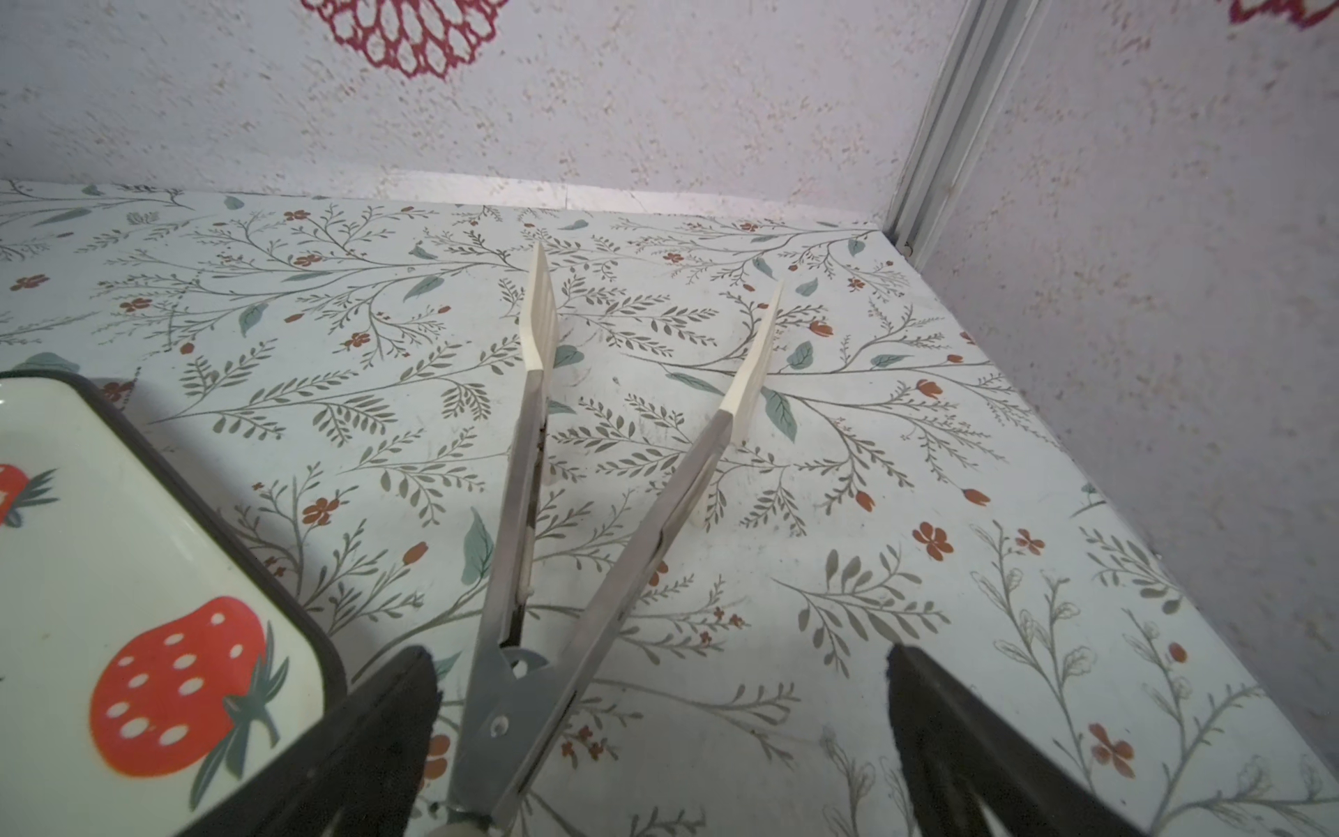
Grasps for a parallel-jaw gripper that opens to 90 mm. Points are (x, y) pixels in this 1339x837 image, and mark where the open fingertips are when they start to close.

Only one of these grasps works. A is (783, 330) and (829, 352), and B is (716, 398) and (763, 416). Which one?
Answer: B

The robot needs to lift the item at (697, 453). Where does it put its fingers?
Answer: [[713, 395], [767, 416]]

